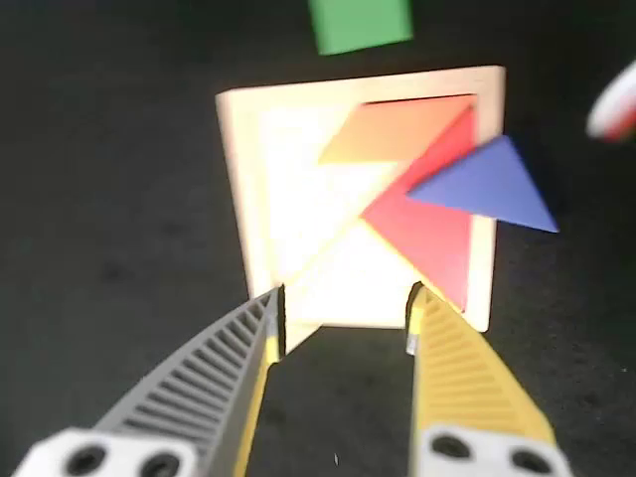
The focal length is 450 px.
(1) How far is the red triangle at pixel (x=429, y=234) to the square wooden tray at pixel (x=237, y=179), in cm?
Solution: 10.3 cm.
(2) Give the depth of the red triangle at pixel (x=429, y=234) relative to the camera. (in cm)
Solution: 22.1 cm.
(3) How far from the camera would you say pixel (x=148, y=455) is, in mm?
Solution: 71 mm.
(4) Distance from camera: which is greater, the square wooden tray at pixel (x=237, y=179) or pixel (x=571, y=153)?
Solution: The square wooden tray at pixel (x=237, y=179).
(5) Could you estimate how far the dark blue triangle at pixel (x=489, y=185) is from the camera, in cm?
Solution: 19.9 cm.
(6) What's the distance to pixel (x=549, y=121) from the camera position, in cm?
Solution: 19.5 cm.
